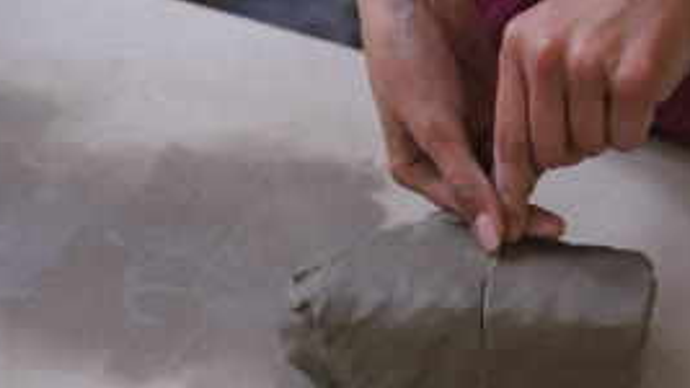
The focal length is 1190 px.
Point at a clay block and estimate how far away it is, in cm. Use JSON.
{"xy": [471, 342], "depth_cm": 51.6}
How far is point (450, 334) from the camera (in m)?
0.516
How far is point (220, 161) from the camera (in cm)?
67.2
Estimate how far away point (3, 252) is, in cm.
63.5
